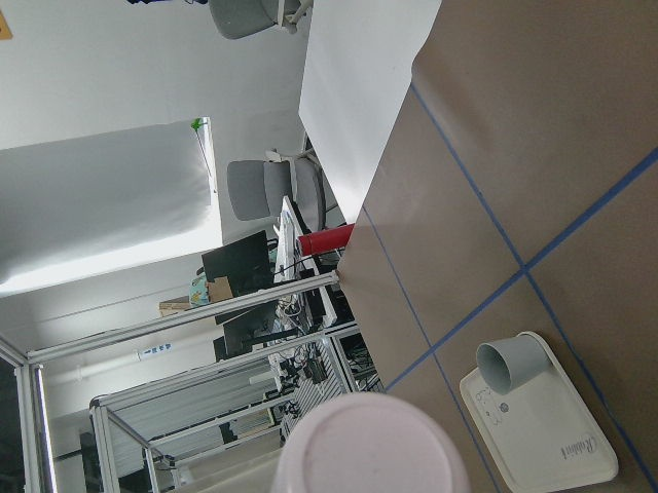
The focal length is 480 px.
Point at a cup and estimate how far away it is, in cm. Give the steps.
Location: (510, 362)
Endpoints: (483, 375), (539, 343)
Span in pixels = sqrt((539 - 483)**2 + (375 - 343)**2) = 64 px
True span ~ 9.6 cm
Depth = focal length * true span / span in pixels = 480 * 9.6 / 64 = 72.0 cm
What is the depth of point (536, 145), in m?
0.627
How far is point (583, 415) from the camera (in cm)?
66.3
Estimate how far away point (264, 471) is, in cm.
176.9
